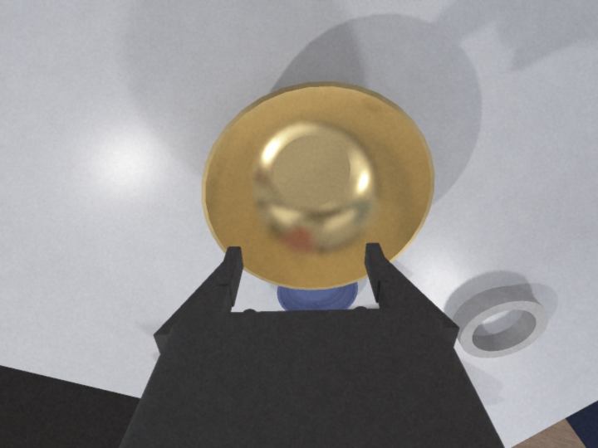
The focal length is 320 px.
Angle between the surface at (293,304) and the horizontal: 44 degrees
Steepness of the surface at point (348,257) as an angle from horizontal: 66 degrees
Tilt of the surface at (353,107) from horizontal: 55 degrees
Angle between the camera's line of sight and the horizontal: 57 degrees
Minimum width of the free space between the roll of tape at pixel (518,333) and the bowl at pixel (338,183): 0.180 meters
